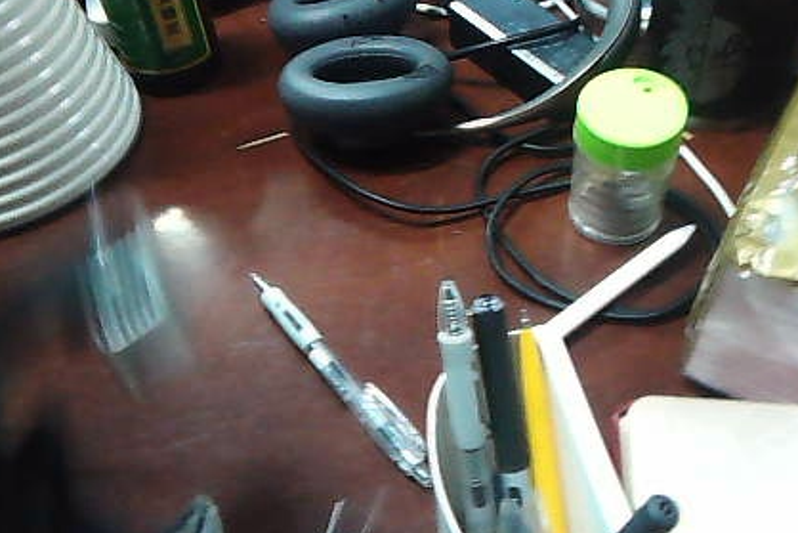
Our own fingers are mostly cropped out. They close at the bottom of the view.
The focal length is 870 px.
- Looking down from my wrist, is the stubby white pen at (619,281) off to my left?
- No.
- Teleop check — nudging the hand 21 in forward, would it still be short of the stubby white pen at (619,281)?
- No.
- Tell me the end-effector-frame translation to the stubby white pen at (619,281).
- 3.7 in to the right, then 7.0 in down, then 10.8 in forward.
